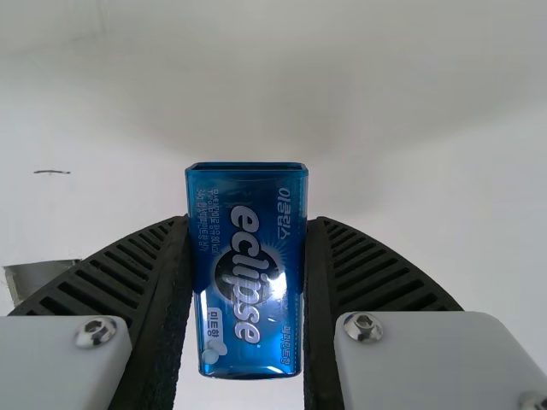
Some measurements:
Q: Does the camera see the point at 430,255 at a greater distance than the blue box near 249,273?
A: yes
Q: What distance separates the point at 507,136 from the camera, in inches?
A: About 6.9in.
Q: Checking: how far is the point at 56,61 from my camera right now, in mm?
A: 188mm, roughly.
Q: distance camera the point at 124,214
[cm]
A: Maybe 20.2cm.
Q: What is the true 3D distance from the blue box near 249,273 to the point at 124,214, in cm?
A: They're about 12.5cm apart.
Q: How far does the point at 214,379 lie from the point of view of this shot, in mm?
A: Close to 219mm.
